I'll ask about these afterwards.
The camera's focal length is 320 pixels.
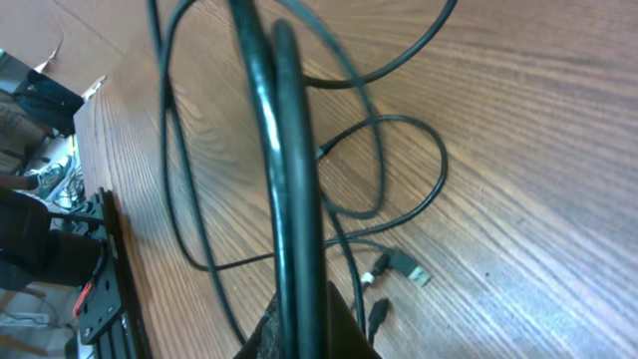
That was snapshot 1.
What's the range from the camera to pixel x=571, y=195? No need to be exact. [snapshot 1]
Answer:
I'd say 226 millimetres.
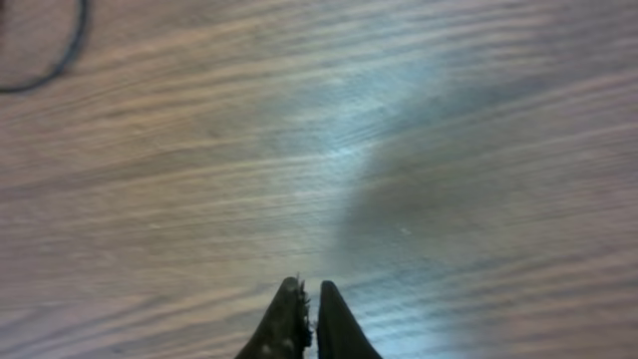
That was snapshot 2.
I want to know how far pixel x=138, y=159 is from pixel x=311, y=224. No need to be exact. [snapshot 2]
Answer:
It comes to 121 millimetres.
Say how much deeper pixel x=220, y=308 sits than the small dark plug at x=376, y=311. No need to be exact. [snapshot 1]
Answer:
Looks like 78 millimetres.
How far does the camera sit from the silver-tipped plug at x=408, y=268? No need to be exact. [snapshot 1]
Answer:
Somewhere near 256 millimetres.
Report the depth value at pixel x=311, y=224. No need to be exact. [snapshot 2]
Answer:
Depth: 191 millimetres.
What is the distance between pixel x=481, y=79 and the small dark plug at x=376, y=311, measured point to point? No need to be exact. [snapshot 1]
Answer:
Around 228 millimetres.
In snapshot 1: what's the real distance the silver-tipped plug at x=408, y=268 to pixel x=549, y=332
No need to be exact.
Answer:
95 millimetres or so.
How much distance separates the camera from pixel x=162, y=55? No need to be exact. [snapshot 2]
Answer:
199 millimetres or so.
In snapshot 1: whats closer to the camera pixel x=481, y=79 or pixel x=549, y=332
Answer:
Pixel x=549, y=332 sits closer.
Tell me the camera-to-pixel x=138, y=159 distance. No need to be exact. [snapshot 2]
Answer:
The depth is 209 millimetres.
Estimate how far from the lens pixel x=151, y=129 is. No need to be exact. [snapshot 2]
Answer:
Roughly 205 millimetres.
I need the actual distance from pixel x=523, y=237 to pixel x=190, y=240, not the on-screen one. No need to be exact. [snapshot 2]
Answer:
194 millimetres
